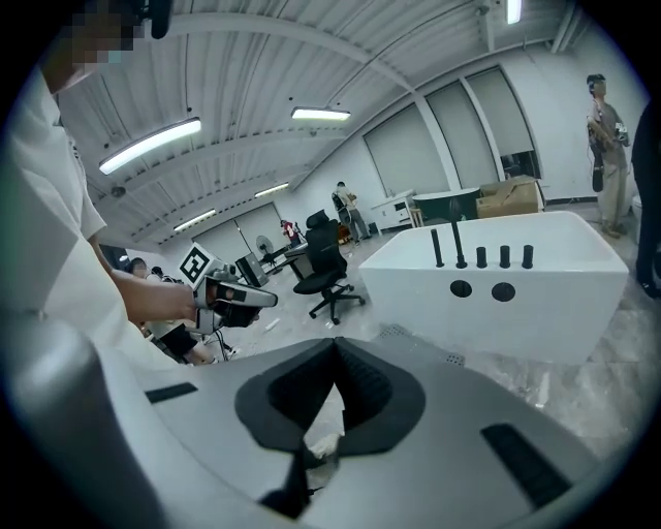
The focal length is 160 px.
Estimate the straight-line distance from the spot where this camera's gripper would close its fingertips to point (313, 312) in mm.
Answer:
1774

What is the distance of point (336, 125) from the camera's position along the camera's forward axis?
2948 mm

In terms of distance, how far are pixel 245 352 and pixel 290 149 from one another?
4.26 metres

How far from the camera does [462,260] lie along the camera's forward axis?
59.0cm

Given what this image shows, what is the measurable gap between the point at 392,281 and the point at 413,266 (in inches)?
7.27

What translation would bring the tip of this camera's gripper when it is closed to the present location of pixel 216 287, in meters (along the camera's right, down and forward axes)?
(-0.197, -0.013, 0.125)

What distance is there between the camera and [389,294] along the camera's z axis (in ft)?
3.42

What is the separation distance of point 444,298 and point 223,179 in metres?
4.42

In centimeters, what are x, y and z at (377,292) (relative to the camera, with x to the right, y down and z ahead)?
(32.4, 21.4, 113.8)

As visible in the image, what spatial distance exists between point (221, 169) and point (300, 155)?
2157 millimetres

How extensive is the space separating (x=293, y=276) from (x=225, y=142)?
321.0 cm

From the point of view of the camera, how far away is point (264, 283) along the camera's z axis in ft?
15.09

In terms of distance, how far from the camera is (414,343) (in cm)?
95.3

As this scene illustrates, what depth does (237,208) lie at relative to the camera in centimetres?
501.6

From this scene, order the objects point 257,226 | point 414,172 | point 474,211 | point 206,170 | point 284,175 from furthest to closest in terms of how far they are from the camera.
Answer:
1. point 257,226
2. point 284,175
3. point 414,172
4. point 206,170
5. point 474,211

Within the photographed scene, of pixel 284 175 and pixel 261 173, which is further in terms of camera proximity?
pixel 284 175

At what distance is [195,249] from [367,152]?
4436 mm

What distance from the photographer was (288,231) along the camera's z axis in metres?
5.10

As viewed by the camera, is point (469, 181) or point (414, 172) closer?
point (469, 181)

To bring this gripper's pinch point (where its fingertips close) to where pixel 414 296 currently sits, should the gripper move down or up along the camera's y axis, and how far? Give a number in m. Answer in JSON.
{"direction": "down", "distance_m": 0.139}

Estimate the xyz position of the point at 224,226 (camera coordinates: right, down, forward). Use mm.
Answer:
(-3923, -1347, 4852)

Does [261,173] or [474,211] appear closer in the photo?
[474,211]

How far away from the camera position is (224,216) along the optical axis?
4.81m

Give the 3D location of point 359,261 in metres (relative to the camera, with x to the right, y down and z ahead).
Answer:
(0.472, -0.045, 2.842)

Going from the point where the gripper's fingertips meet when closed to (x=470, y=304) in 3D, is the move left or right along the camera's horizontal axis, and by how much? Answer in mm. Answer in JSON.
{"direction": "right", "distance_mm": 679}

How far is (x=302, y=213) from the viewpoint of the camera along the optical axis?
21.205 ft

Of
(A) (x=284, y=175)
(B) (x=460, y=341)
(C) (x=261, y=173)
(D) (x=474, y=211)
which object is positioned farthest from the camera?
(A) (x=284, y=175)
